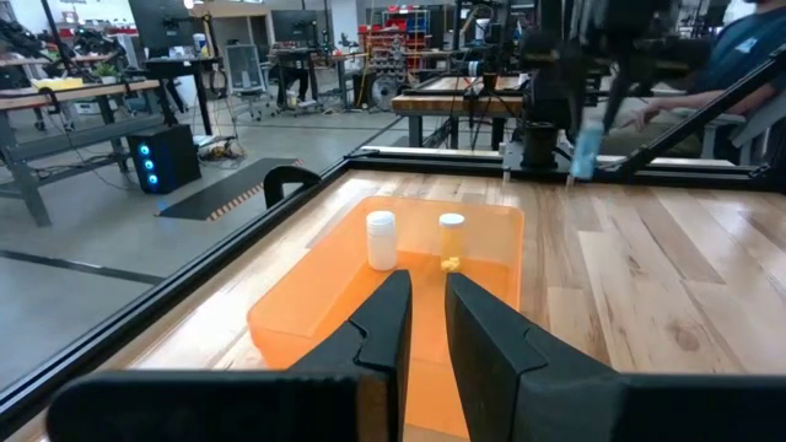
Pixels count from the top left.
**Question:** How does the arm need to move the fingertips, in the gripper frame, to reach the basket near <308, 308>? Answer in a sentence.
**Answer:** Shift 0.092 metres left, 0.144 metres down and 0.223 metres forward.

